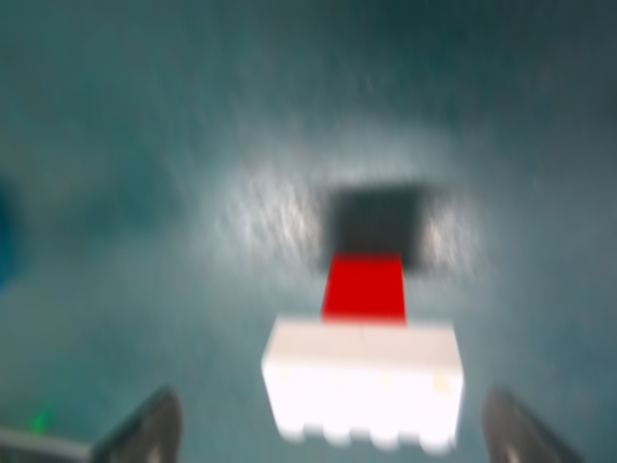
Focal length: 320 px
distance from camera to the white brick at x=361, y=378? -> 10.6 cm.
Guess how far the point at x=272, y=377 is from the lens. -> 11.3 cm.
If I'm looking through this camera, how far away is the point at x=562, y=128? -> 11.3 cm.
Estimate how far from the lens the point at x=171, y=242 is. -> 17.1 cm.
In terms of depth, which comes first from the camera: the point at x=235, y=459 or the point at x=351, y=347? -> The point at x=351, y=347.
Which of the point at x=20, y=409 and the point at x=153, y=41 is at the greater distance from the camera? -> The point at x=20, y=409.
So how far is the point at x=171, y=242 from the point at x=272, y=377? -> 9.2 cm.
